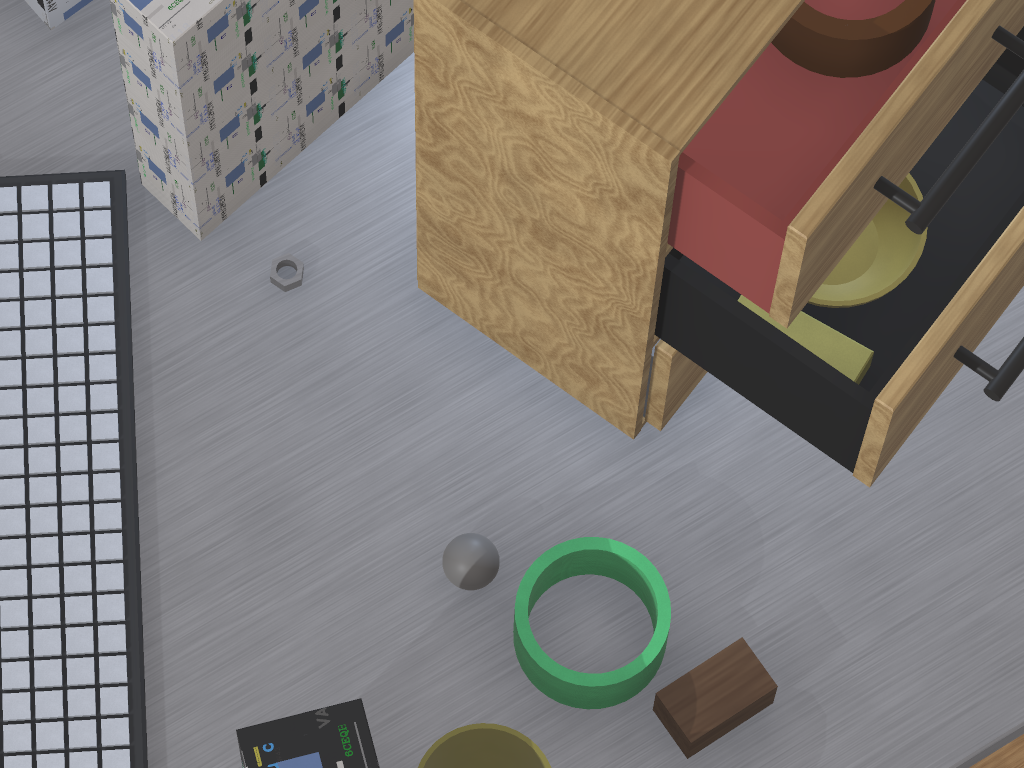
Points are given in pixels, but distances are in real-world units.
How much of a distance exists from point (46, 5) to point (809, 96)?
0.54 metres

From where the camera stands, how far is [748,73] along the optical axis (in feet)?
7.15

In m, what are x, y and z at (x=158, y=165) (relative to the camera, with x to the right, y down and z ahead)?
(-0.213, -0.132, 2.392)

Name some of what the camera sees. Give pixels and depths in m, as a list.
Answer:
- nut [281, 263]: 2.433 m

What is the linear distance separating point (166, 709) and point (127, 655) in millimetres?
39

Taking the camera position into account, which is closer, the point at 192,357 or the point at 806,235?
the point at 806,235

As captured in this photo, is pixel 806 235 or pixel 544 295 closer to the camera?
pixel 806 235

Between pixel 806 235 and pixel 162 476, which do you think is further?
pixel 162 476

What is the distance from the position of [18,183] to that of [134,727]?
0.36 m

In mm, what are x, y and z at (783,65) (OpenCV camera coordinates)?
(149, -175, 2183)

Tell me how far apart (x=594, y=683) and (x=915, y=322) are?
27.9cm

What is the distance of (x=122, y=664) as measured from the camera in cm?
233.0

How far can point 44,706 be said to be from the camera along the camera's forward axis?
232.0 centimetres

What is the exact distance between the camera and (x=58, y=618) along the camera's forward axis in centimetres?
234.0

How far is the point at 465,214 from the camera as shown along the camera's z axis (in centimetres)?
227.6

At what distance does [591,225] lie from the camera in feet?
7.09

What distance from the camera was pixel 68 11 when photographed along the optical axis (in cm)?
248.8

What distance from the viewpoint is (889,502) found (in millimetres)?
2392
